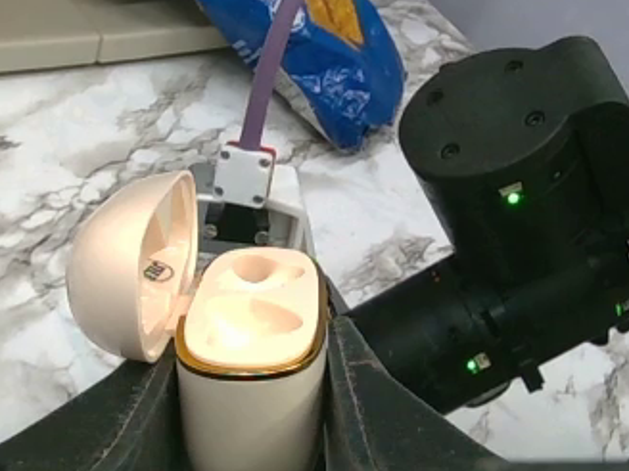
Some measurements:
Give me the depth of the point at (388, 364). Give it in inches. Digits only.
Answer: 11.2
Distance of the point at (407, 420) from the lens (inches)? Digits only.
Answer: 3.6
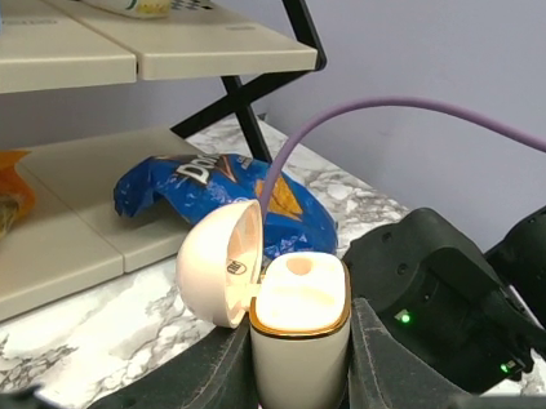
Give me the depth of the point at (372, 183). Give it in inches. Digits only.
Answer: 36.2
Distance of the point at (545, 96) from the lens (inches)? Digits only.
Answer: 27.0
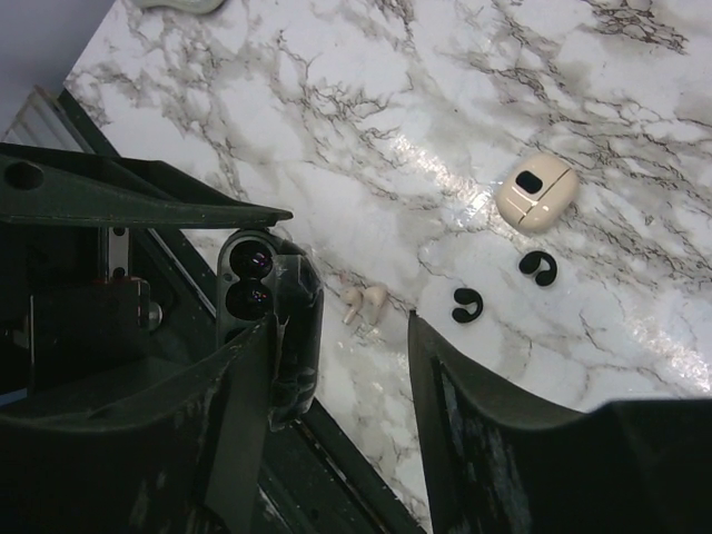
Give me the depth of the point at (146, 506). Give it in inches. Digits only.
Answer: 2.4
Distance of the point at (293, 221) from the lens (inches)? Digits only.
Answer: 15.9
